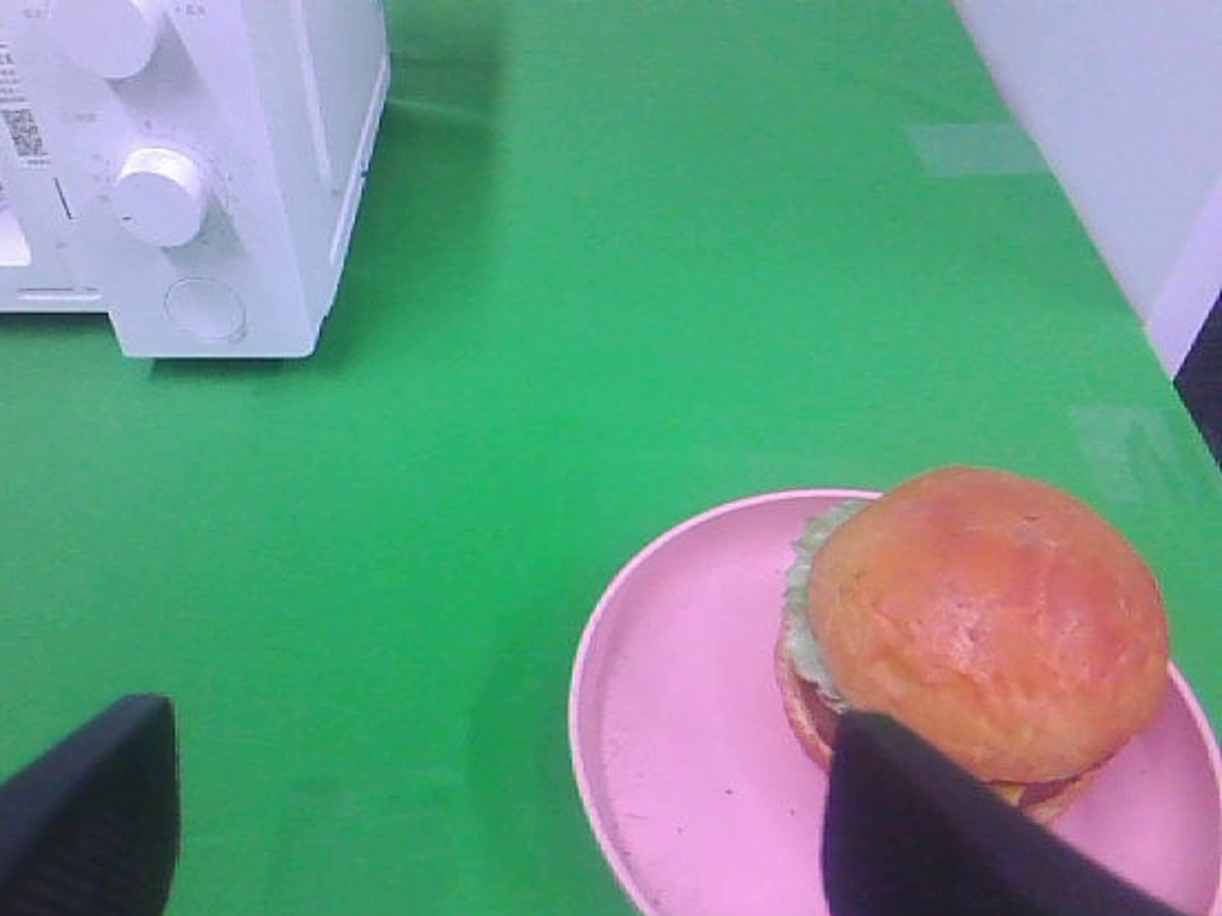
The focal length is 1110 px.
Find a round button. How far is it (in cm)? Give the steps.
Location: (105, 34)
Opposite edges: (56, 39), (156, 39)
Span in pixels = 156 - 56 = 100 px
Physical span ~ 3.5 cm
Depth = focal length * physical span / span in pixels = 1110 * 3.5 / 100 = 38.9 cm
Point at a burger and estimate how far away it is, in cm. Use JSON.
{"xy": [968, 604], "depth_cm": 31.8}
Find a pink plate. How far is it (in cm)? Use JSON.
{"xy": [701, 792], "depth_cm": 38.5}
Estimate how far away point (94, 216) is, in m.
0.467
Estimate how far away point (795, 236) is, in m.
0.600
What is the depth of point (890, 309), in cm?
55.8
